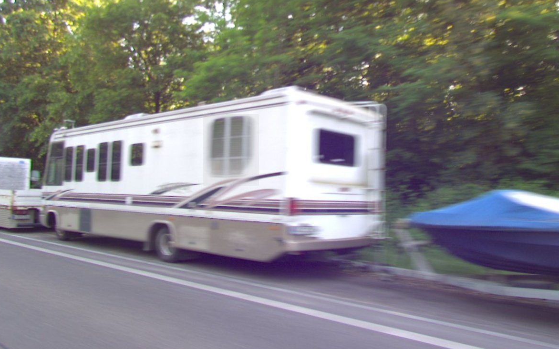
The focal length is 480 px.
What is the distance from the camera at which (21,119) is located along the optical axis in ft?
113

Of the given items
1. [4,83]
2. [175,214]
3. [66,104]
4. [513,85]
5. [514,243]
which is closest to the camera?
[514,243]

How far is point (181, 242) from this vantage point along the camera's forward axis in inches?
371

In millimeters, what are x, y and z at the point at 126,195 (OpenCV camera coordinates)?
(-3471, 463, 11048)

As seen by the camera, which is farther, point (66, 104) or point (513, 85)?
point (66, 104)

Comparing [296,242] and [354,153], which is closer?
[296,242]

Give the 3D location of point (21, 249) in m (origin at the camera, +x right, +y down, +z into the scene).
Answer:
(-6.39, 1.82, 12.24)

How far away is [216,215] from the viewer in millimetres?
8717

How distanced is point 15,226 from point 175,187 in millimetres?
9662

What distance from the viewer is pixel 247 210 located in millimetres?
8119

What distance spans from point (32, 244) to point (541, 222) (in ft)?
42.0

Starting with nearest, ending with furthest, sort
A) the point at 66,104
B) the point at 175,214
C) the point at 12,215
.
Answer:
the point at 175,214 → the point at 12,215 → the point at 66,104

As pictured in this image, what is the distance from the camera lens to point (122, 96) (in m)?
24.8

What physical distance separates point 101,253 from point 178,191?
3.36 meters

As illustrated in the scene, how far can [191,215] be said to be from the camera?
9300 mm

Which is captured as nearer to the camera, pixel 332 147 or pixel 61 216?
pixel 332 147

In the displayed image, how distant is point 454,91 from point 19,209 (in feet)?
47.0

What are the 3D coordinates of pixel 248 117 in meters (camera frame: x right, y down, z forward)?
(-0.52, -0.96, 8.26)

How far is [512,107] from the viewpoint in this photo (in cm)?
1288

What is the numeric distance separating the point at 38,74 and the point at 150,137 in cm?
3206

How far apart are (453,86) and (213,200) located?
8681 millimetres

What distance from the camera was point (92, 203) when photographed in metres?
12.3

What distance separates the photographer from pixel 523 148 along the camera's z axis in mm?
14852
